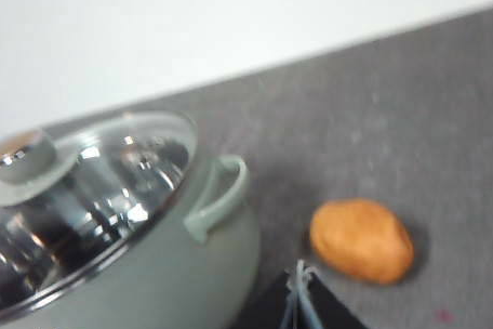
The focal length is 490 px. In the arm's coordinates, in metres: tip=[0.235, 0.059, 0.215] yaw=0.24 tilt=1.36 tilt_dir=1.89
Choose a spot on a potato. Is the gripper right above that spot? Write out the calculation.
Potato: pixel (363, 240)
Spot straight below the gripper: below the picture
Error right in the picture ≈ -0.002 m
Error up in the picture ≈ 0.179 m
Picture right, in the arm's axes = (cos(yaw), sin(yaw)) = (cos(0.24), sin(0.24)) = (0.971, 0.238)
Picture up, in the arm's axes = (-sin(yaw), cos(yaw)) = (-0.238, 0.971)
Move = error right × picture right + error up × picture up = -0.002 × (0.971, 0.238) + 0.179 × (-0.238, 0.971) = (-0.045, 0.173) m
Target = tip + move = (0.235, 0.059) + (-0.045, 0.173) = (0.190, 0.232) m
Length of the move = √((-0.045)² + 0.173²) = 0.179 m
Lined up (within 0.02 m)? 0.179 ≥ 0.02, so no
